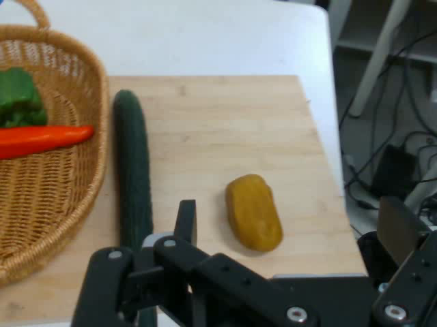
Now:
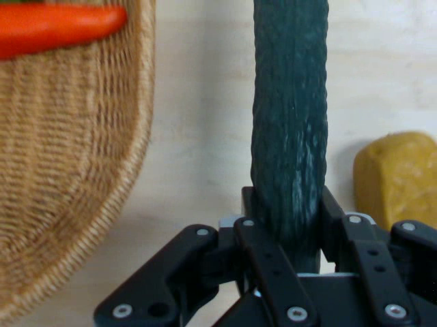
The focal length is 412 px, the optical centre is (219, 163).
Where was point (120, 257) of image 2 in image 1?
[85, 256]
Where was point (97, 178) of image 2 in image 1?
[73, 212]
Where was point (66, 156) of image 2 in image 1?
[55, 202]
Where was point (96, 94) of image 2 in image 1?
[74, 170]
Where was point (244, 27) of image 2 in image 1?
[162, 136]
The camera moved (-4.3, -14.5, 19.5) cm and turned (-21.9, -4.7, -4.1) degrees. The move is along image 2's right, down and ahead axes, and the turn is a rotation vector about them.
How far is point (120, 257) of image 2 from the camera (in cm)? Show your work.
In image 1: (85, 256)
Lens distortion: small
Corrected for the turn = (85, 256) rotated by (21.9, 4.7, 4.1) degrees = (122, 88)
Parallax in y = 88 - 257 = -169 px
Pixels from centre = 88 - 163 = -75 px
Depth = (focal length × move down - pixels from centre × move ahead) / parallax = (412 × (-14.5) - (-75) × 19.5) / (-169) = (-5974 - (-1462.5)) / (-169) = -4511.5 / (-169) = 26.7 cm
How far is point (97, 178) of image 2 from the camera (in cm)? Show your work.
In image 1: (73, 212)
Lens distortion: small
Corrected for the turn = (73, 212) rotated by (21.9, 4.7, 4.1) degrees = (109, 43)
Parallax in y = 43 - 178 = -135 px
Pixels from centre = 43 - 163 = -120 px
Depth = (focal length × move down - pixels from centre × move ahead) / parallax = (412 × (-14.5) - (-120) × 19.5) / (-135) = (-5974 - (-2340)) / (-135) = -3634 / (-135) = 26.9 cm
